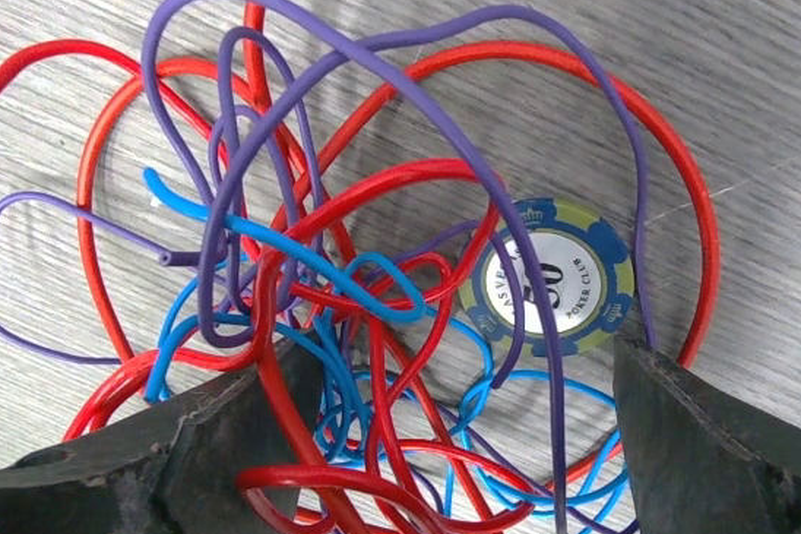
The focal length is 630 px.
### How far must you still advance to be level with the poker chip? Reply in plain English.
In the gripper's forward direction, the gap from the tips to the poker chip measures 11 mm.

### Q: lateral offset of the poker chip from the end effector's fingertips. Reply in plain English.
For the fingers to line up with the poker chip, the hand should shift 25 mm right.

